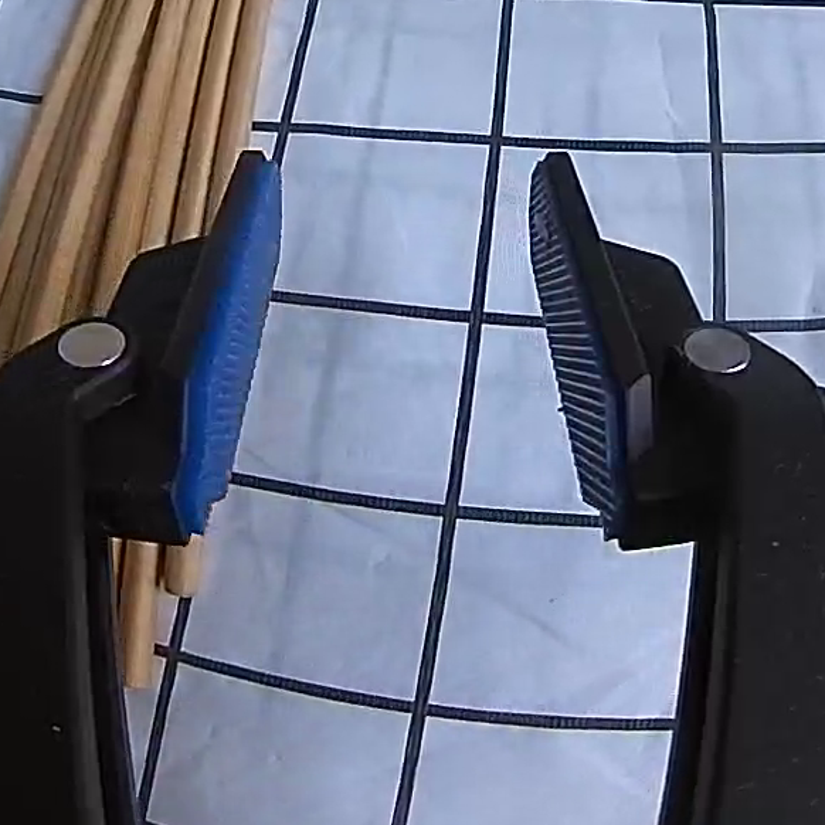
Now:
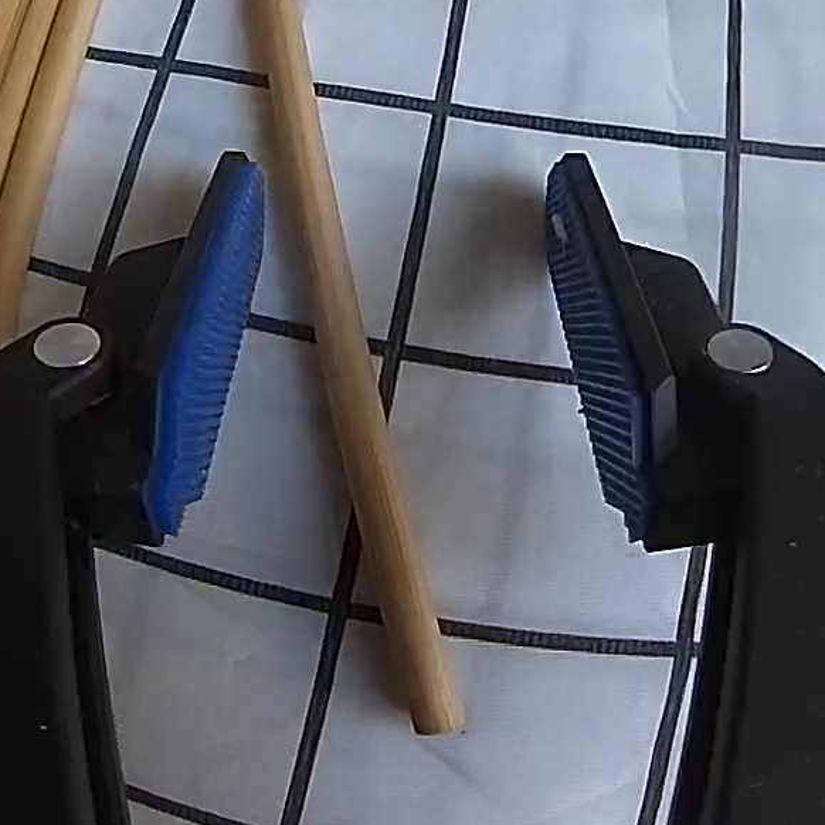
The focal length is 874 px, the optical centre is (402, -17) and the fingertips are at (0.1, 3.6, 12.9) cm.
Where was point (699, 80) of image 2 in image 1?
[689, 102]
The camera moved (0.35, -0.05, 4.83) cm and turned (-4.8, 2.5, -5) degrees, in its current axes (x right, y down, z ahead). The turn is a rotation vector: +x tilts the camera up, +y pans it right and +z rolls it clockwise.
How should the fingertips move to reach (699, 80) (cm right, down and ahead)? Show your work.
In image 1: (689, 102)
Lens distortion: small
With the camera's turn undone = (689, 102) rotated by (4.8, -2.5, 5) degrees = (637, 49)
Shift in x = 637 − 699 = -62 px
Pixels from centre = 637 − 402 = 235 px
Depth = (focal length × move right − pixels from centre × move ahead) ÷ shift = (874 × 0.35 − 235 × 4.83) ÷ (-62) = (305.9 − 1135.05) ÷ (-62) = -829.15 ÷ (-62) = 13.4 cm
Right of the camera ≈ 4.8 cm
Down from the camera ≈ 1.6 cm
Offset = (right, down, depth) − fingertips = (4.8, 1.6, 13.4) − (0.1, 3.6, 12.9) = (4.7, -2.0, 0.5) cm
Between the fingers? no
